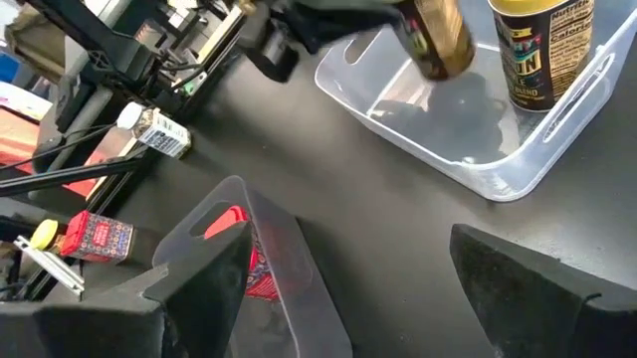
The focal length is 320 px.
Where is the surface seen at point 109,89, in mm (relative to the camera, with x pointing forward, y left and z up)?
(845, 559, 240)

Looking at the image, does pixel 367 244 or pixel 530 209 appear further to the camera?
pixel 367 244

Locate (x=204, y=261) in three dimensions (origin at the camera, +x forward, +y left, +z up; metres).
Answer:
(0.076, 0.028, -0.019)

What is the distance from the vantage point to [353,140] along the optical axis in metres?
0.356

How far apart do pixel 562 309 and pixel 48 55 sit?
3.018 metres

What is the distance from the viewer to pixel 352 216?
0.316 meters

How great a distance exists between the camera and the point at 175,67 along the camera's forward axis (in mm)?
620

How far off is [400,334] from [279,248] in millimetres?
116

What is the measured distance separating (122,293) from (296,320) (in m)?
0.168

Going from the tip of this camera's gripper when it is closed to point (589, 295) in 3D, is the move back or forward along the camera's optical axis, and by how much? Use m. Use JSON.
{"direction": "back", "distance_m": 0.049}

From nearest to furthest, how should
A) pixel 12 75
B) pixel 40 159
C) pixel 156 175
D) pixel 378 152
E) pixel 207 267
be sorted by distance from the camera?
1. pixel 207 267
2. pixel 378 152
3. pixel 156 175
4. pixel 40 159
5. pixel 12 75

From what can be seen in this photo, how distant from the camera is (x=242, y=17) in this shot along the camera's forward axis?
2.072ft

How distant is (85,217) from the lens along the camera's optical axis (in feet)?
1.699

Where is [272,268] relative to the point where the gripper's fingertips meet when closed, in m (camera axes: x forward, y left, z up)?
(0.121, 0.046, -0.045)

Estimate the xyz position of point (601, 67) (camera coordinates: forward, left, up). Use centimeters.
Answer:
(17.8, -15.6, 6.3)

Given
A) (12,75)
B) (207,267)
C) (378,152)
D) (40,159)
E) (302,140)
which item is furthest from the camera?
(12,75)

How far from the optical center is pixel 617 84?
0.230m

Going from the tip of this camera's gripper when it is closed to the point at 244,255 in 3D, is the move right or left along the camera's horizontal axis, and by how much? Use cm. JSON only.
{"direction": "left", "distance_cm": 3.5}

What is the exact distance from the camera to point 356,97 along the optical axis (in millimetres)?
337

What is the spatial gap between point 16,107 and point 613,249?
15.628ft

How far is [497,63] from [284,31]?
0.639 feet

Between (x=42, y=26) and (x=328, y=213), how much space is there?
308.5 cm

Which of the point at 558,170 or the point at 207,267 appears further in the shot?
the point at 558,170

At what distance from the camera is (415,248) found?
0.267 m

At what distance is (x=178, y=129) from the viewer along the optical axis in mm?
565

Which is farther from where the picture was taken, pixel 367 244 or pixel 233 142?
pixel 233 142

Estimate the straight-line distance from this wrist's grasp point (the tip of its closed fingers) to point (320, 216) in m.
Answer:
0.232
